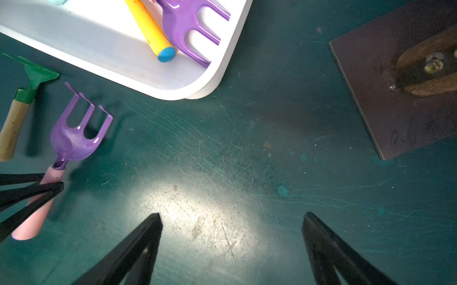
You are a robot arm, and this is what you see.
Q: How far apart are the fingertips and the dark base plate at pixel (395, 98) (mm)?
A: roughly 231 millimeters
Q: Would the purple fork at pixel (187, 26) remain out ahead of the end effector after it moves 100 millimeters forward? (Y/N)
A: Y
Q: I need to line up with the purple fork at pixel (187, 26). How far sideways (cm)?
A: left: 5.5 centimeters
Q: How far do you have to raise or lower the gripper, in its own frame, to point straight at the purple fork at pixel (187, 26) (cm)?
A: up: 11.4 centimeters
